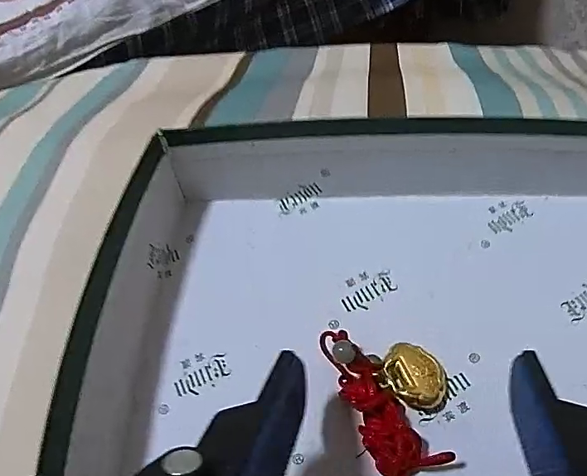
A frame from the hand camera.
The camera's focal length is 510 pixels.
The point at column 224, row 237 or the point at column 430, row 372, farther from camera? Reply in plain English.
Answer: Looking at the point at column 224, row 237 and the point at column 430, row 372, the one further back is the point at column 224, row 237.
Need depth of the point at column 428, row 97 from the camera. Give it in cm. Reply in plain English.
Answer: The point at column 428, row 97 has a depth from the camera of 21.8 centimeters.
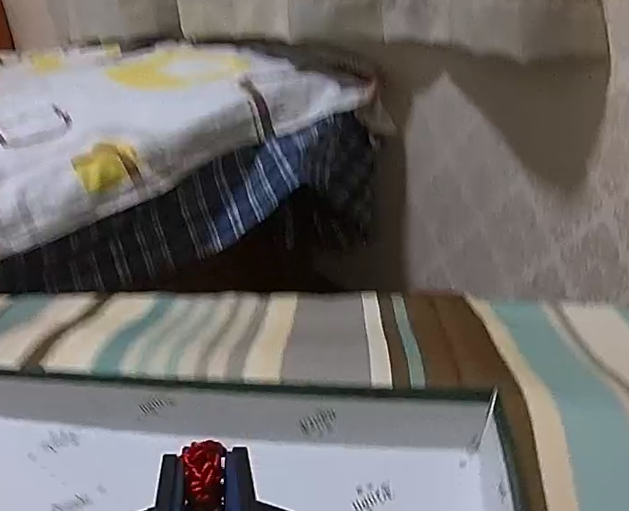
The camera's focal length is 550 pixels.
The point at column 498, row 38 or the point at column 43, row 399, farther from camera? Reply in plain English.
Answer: Looking at the point at column 498, row 38 and the point at column 43, row 399, the one further back is the point at column 498, row 38.
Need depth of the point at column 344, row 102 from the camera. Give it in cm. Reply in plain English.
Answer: The point at column 344, row 102 has a depth from the camera of 81.8 centimeters.
